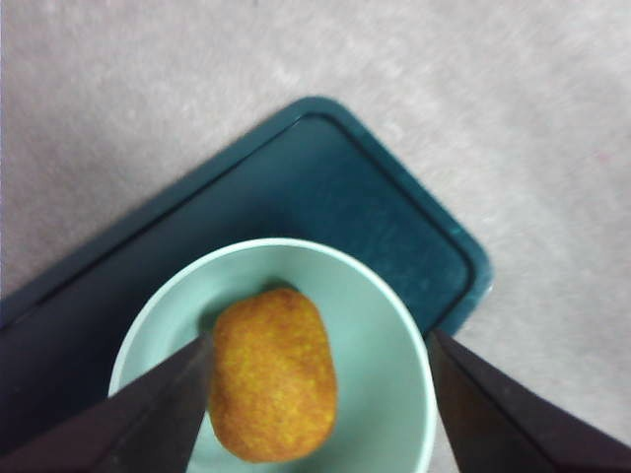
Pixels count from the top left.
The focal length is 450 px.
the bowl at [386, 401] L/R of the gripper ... right
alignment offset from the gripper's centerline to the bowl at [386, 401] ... right: 1.1 inches / down: 2.6 inches
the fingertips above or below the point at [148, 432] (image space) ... above
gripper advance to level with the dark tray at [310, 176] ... 6.1 inches
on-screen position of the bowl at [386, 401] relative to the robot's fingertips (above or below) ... below
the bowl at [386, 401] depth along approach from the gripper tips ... 2.1 inches
